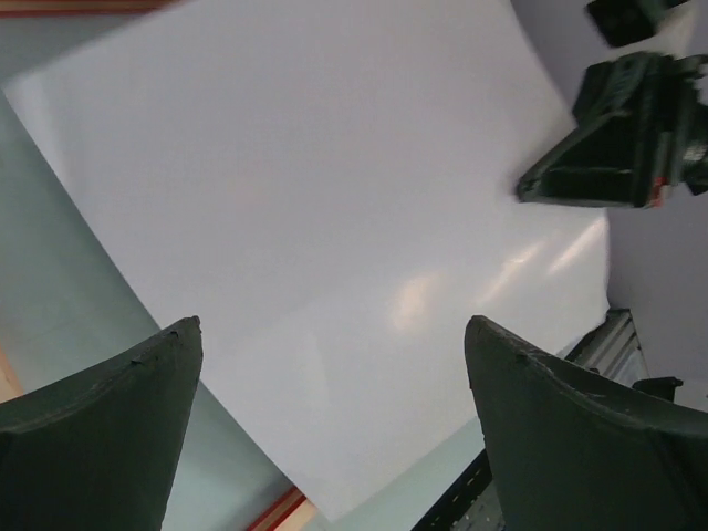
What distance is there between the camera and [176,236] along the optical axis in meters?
0.267

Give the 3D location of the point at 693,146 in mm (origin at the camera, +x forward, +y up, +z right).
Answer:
(330, 81, 231)

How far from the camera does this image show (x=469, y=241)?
12.96 inches

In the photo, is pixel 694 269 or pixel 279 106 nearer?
pixel 279 106

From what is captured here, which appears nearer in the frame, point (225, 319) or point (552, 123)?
point (225, 319)

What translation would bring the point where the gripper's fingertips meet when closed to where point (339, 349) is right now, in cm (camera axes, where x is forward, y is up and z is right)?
(15.8, -3.5, -0.3)

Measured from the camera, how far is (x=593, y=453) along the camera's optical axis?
7.6 centimetres

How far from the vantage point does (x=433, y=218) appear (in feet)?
1.044

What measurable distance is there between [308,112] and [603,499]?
25.8 cm

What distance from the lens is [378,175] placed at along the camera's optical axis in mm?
303

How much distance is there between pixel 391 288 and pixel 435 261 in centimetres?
3.6

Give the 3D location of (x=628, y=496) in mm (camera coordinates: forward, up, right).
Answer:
(67, -32, 38)

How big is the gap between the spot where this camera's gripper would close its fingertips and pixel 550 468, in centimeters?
7.5

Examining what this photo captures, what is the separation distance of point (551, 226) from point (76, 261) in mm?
331

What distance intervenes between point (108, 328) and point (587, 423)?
0.314m

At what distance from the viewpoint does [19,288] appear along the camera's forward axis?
0.285m

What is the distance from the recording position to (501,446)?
11.7cm

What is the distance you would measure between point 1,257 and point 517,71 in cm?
35.4

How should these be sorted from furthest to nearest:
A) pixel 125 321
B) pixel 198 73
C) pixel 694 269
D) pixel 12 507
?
pixel 694 269 > pixel 125 321 > pixel 198 73 > pixel 12 507

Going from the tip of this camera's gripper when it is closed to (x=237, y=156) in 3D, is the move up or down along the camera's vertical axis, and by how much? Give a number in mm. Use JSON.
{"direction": "up", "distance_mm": 83}

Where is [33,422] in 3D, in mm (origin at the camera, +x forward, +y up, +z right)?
(68, -23, -47)

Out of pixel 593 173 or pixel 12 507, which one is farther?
pixel 593 173

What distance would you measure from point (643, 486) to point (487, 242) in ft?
0.914

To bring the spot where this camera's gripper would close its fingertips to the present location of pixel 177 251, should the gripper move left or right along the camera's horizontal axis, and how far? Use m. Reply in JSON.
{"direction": "left", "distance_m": 0.094}

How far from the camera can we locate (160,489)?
0.367 ft

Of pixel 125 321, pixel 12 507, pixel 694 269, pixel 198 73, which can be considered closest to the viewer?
pixel 12 507

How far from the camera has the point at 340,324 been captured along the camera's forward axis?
0.305 meters
